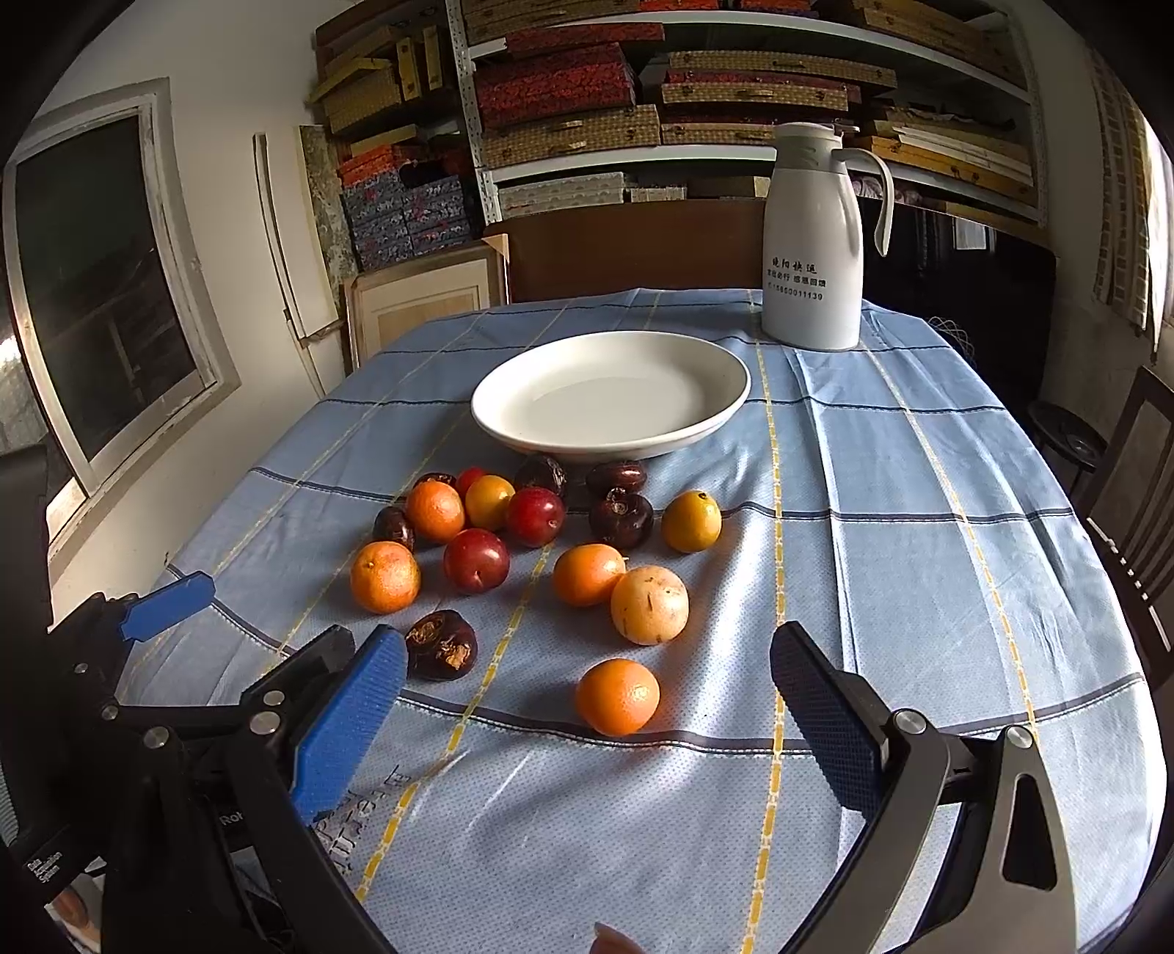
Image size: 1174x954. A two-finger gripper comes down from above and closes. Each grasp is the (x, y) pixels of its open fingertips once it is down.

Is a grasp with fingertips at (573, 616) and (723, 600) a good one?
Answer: Yes

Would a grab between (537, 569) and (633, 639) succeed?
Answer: No

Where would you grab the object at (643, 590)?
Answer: [[593, 616], [707, 609]]

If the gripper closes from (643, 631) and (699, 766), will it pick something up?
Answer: No

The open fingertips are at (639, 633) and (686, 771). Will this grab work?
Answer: No

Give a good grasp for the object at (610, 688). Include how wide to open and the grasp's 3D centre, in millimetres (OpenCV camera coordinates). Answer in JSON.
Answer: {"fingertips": [[557, 719], [680, 695]], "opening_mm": 59, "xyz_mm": [14, 98, 196]}

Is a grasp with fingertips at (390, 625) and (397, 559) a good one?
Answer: Yes

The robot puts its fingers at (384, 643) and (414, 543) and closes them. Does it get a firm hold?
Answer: No

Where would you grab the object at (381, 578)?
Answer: [[340, 613], [440, 560]]

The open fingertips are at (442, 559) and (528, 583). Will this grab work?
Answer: Yes

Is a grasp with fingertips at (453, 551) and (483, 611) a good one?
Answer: Yes

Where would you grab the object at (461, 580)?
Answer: [[439, 586], [522, 558]]

